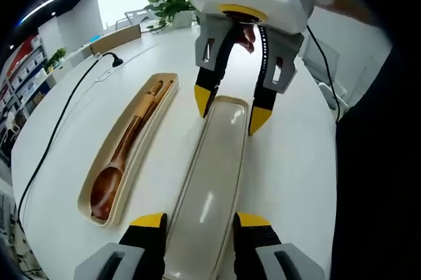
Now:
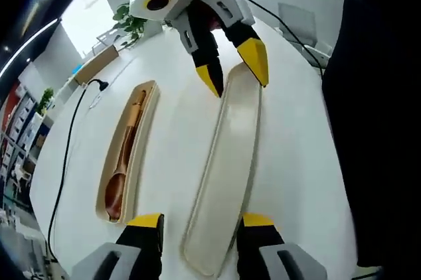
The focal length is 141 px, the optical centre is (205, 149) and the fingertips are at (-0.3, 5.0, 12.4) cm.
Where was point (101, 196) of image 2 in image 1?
[88, 186]
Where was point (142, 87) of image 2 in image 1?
[160, 77]
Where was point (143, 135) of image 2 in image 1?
[151, 131]
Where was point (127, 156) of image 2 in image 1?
[128, 149]
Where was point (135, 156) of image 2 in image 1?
[137, 153]
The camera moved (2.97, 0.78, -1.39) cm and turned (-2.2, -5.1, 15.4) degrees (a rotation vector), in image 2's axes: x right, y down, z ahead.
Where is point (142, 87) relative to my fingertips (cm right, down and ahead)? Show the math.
Same point in image 1: (160, 77)
Lens distortion: too large to triangulate
Depth by eye ≈ 23.3 cm
Right of the camera ≈ -12.2 cm
Down from the camera ≈ -12.1 cm
From the fingertips = (right, down, depth) − fingertips = (-12.2, -12.1, 23.3) − (-0.3, 5.0, 12.4) = (-11.9, -17.1, 10.9) cm
If I closed now, would that point be between the fingertips? no
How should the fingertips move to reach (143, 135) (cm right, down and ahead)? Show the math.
Same point in image 1: (151, 131)
Lens distortion: too large to triangulate
Depth by eye ≈ 18.1 cm
Right of the camera ≈ -8.5 cm
Down from the camera ≈ -2.1 cm
From the fingertips = (right, down, depth) − fingertips = (-8.5, -2.1, 18.1) − (-0.3, 5.0, 12.4) = (-8.2, -7.1, 5.7) cm
If I closed now, would that point be between the fingertips? no
